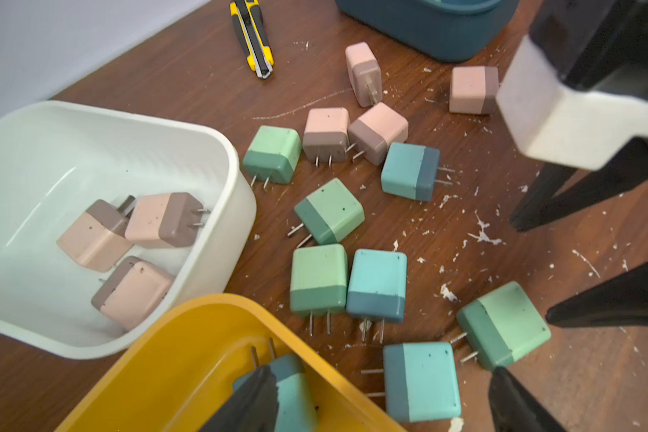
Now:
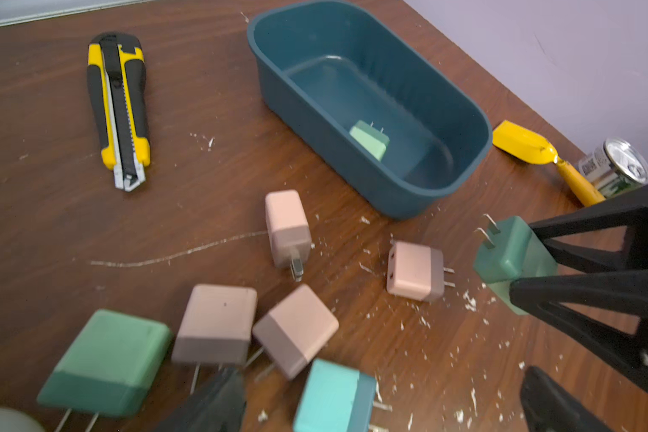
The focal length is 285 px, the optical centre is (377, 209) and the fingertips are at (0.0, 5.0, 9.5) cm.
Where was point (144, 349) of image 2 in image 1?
[287, 139]
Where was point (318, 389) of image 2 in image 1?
[395, 155]
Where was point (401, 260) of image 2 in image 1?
[457, 78]
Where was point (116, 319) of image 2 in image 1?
[270, 128]
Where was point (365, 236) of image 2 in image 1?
[428, 80]
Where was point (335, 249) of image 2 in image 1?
[403, 92]
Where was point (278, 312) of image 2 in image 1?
[364, 117]
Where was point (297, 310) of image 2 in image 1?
[376, 114]
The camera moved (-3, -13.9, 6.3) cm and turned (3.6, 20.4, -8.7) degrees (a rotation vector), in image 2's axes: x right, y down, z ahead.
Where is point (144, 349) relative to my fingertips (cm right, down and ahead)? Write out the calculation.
In image 1: (287, 139)
Lens distortion: small, but non-square pixels can throw off triangulation
Depth by eye ≈ 16.4 cm
Right of the camera ≈ -13.5 cm
Down from the camera ≈ 7.5 cm
Offset = (right, down, depth) - fingertips = (-13.5, 7.5, 16.4) - (0.0, 5.0, 9.5) = (-13.5, 2.5, 6.9) cm
Between the fingers? no
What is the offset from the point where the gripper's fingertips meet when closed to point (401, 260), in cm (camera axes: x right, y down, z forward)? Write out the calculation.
In image 1: (457, 78)
Lens distortion: small, but non-square pixels can throw off triangulation
Depth by eye ≈ 24.4 cm
Right of the camera ≈ 2.1 cm
Down from the camera ≈ 4.1 cm
Offset = (right, down, depth) - fingertips = (2.1, 4.1, 24.4) - (0.0, 5.0, 9.5) = (2.1, -0.9, 14.9) cm
Between the fingers? no
